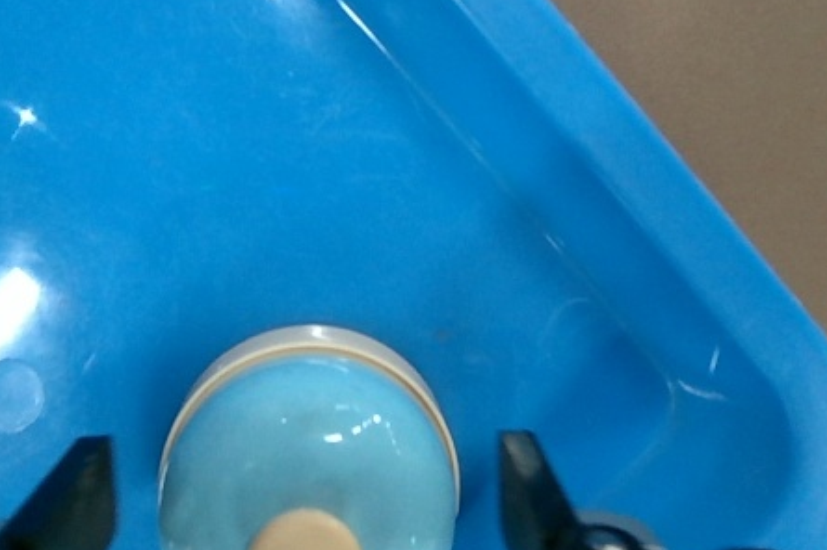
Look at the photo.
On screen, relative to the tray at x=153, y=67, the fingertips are lower.
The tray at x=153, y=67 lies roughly 93 millimetres from the fingertips.
